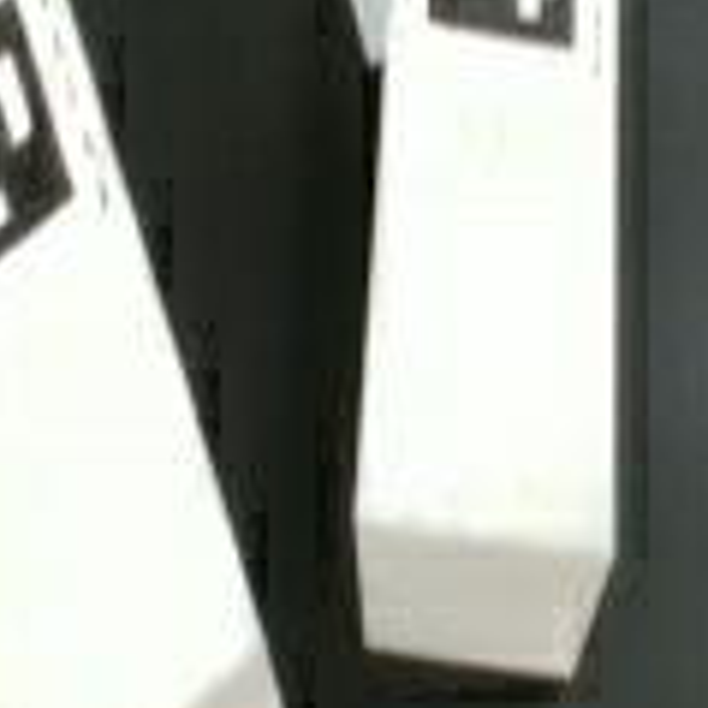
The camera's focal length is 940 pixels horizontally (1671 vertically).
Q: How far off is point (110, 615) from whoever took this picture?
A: 0.106 m
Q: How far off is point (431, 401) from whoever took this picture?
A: 0.110 m
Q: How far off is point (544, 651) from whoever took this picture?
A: 0.125 m
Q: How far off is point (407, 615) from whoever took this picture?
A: 0.124 m
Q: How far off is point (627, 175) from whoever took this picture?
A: 0.151 m
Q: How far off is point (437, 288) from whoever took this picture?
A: 0.113 m
